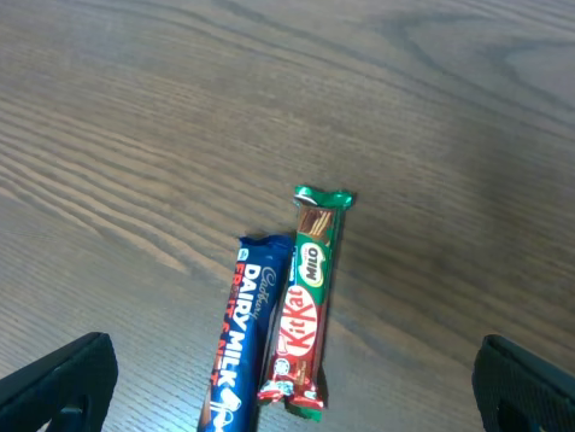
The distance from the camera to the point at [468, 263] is 10 inches.
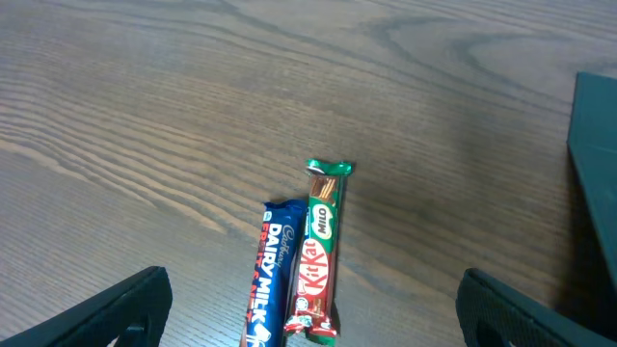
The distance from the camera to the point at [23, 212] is 12 inches.
